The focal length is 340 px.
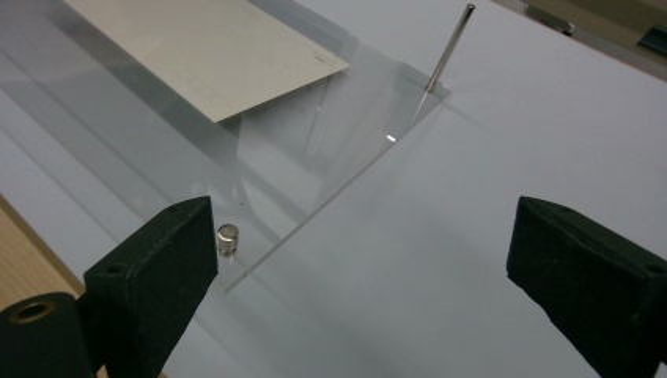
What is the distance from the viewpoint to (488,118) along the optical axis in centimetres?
27.0

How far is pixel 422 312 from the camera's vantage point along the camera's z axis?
6.50 inches

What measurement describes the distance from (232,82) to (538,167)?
22.8cm

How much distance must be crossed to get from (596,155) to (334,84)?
0.214 m

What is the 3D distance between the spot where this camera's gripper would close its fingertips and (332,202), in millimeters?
83

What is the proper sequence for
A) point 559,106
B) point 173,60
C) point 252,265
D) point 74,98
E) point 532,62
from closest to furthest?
point 252,265
point 74,98
point 173,60
point 559,106
point 532,62

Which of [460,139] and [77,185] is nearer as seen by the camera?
[77,185]

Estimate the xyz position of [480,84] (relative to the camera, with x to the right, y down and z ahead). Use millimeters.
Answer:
(130, -92, 300)

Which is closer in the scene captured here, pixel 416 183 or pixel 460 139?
pixel 416 183

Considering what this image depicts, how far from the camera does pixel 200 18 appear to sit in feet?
0.938

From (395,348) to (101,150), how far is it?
0.617ft

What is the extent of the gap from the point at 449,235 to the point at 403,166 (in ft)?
0.174

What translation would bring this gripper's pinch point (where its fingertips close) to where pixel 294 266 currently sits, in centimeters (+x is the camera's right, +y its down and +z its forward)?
(-2.8, 3.2, 5.6)

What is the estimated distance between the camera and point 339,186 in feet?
0.665

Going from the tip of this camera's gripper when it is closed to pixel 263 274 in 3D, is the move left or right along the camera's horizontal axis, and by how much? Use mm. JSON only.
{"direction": "left", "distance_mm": 42}

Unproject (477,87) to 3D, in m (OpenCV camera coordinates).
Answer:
(0.126, -0.088, 0.296)

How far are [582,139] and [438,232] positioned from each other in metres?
0.179

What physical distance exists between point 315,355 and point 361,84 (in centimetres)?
19.8

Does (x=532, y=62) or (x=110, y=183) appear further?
(x=532, y=62)

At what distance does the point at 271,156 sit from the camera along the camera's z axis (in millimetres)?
207

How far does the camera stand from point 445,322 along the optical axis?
0.538 ft

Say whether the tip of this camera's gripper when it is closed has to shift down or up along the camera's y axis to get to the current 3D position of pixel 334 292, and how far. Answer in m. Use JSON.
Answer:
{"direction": "down", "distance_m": 0.043}

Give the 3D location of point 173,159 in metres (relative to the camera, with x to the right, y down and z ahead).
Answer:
(-0.091, -0.016, 0.194)

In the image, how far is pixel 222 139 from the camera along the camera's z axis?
0.687ft

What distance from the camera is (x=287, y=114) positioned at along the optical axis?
232 mm

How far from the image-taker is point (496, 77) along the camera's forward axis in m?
0.312

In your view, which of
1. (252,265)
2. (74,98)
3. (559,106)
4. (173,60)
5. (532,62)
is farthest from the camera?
(532,62)
